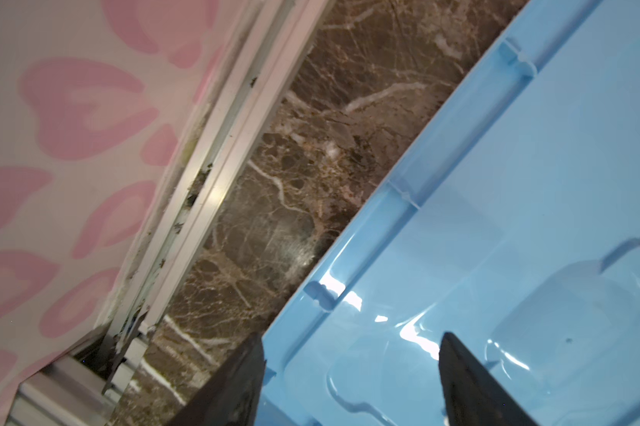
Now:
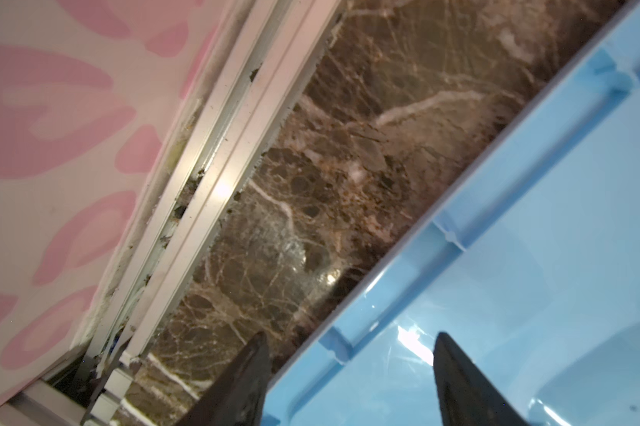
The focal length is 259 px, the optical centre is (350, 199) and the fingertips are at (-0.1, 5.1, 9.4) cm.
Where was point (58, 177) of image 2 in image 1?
[99, 163]
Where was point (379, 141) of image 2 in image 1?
[348, 124]
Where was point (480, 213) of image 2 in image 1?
[430, 178]
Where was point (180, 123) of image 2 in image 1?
[193, 124]
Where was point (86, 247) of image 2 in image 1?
[114, 228]
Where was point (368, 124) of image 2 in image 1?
[340, 111]
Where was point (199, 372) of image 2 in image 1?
[207, 331]
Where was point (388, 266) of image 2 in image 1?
[359, 227]
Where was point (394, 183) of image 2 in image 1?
[362, 157]
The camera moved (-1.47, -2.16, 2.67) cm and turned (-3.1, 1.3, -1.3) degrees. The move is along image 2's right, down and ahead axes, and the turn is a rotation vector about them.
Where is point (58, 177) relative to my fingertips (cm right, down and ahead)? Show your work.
Same point in image 1: (99, 163)
Lens distortion: small
Corrected for the turn = (99, 163) rotated by (3.1, -1.3, 1.3) degrees = (86, 142)
Parallax in y = 142 − 177 = -35 px
Pixels from centre = 142 − 199 = -57 px
Depth = (focal length × move down − pixels from centre × move ahead) / parallax = (259 × (-2.16) − (-57) × 2.67) / (-35) = (-559.44 − (-152.19)) / (-35) = -407.25 / (-35) = 11.6 cm
Right of the camera = (x − centre x) × depth / focal length = (58 − 350) × 11.6 / 259 = -13.1 cm
Down from the camera = (y − centre y) × depth / focal length = (177 − 199) × 11.6 / 259 = -1.0 cm
From the fingertips = (right, down, depth) − fingertips = (-13.1, -1.0, 11.6) − (-0.1, 5.1, 9.4) = (-13.0, -6.1, 2.2) cm
Between the fingers? no
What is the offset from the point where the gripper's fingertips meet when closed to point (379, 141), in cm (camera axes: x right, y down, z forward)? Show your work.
Same point in image 1: (348, 124)
Lens distortion: small
Corrected for the turn = (348, 124) rotated by (3.1, -1.3, 1.3) degrees = (344, 108)
Parallax in x = 344 − 379 = -35 px
Pixels from centre = 344 − 350 = -6 px
Depth = (focal length × move right − pixels from centre × move ahead) / parallax = (259 × (-1.47) − (-6) × 2.67) / (-35) = (-380.73 − (-16.02)) / (-35) = -364.71 / (-35) = 10.4 cm
Right of the camera = (x − centre x) × depth / focal length = (379 − 350) × 10.4 / 259 = 1.2 cm
Down from the camera = (y − centre y) × depth / focal length = (141 − 199) × 10.4 / 259 = -2.3 cm
From the fingertips = (right, down, depth) − fingertips = (1.2, -2.3, 10.4) − (-0.1, 5.1, 9.4) = (1.3, -7.4, 1.0) cm
Between the fingers? no
